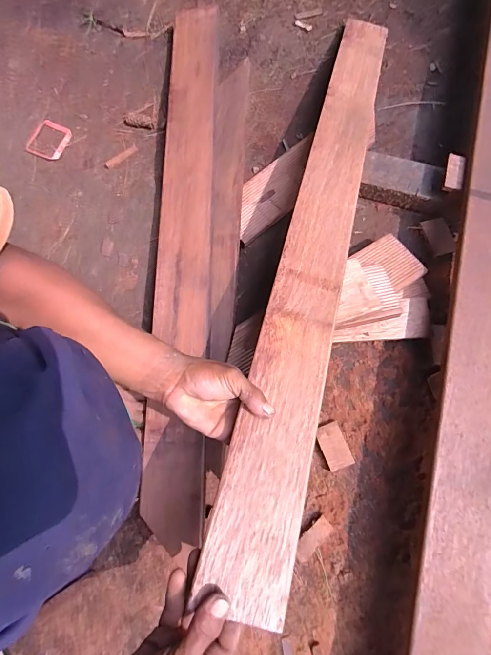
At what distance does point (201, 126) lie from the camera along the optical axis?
64.0 cm

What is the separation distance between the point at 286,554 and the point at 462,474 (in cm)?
26.0

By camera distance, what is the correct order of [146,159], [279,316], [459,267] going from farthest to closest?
1. [146,159]
2. [459,267]
3. [279,316]

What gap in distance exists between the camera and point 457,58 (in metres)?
0.736

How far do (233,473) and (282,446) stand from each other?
5.8 centimetres

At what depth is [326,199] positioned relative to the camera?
0.543 meters

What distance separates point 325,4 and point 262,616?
1040mm

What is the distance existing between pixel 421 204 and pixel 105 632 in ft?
2.655

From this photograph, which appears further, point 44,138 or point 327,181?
point 44,138

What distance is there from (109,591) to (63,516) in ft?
1.510

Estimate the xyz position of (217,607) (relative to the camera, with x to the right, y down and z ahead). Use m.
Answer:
(-0.023, 0.237, 0.314)

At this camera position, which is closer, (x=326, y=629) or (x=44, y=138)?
(x=326, y=629)

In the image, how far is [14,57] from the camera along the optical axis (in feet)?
2.509

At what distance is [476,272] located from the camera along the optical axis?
534mm

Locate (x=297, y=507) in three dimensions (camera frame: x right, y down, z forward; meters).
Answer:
(0.052, 0.180, 0.370)

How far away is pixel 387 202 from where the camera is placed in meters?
0.665

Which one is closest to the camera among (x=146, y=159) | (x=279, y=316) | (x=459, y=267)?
(x=279, y=316)

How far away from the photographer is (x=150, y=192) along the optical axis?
661 mm

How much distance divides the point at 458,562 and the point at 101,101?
3.125ft

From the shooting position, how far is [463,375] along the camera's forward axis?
0.496m

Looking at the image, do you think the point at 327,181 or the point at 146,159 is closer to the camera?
the point at 327,181

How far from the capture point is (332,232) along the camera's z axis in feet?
1.710

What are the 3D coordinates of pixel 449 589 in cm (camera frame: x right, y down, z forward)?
(23.7, 30.5, 43.2)
